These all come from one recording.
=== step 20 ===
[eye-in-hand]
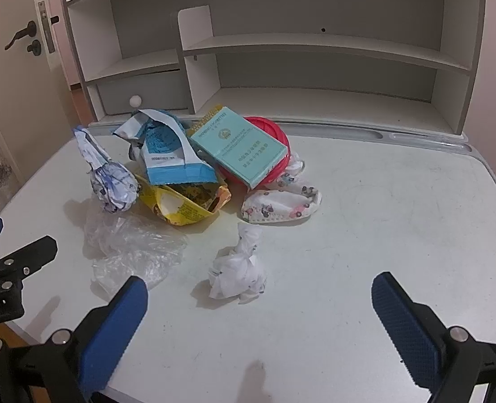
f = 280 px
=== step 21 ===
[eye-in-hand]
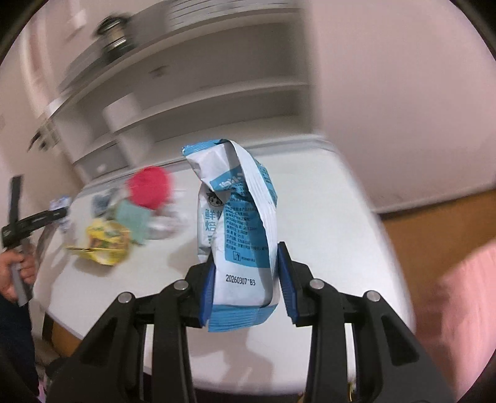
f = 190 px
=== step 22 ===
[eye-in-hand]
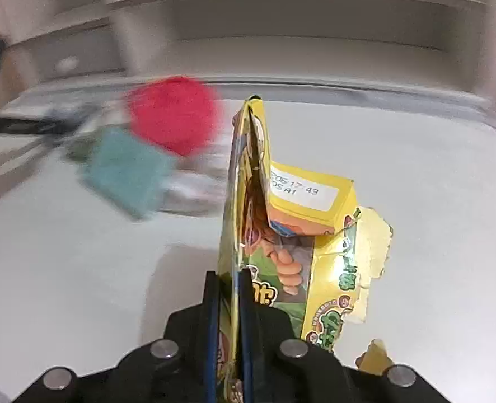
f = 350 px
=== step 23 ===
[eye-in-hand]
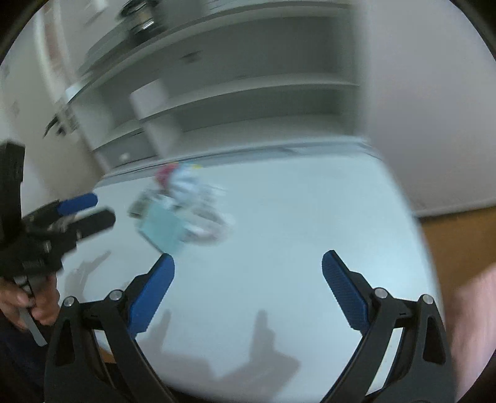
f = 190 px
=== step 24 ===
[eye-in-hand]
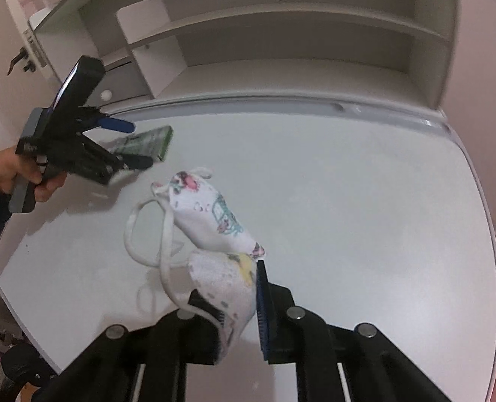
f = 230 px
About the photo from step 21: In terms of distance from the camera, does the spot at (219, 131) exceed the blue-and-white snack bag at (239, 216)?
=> Yes.
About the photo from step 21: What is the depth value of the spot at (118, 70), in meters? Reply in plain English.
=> I'd estimate 0.346 metres.
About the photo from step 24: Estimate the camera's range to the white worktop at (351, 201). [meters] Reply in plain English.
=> Maybe 0.185 metres.
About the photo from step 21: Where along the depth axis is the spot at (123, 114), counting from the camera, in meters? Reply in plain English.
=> About 0.396 metres.
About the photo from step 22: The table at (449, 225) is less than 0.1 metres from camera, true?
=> No.
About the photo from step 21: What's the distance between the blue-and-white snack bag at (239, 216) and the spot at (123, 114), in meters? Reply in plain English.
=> Just about 0.503 metres.
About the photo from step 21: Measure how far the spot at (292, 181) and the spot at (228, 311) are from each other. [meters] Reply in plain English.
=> 0.243 metres or so.
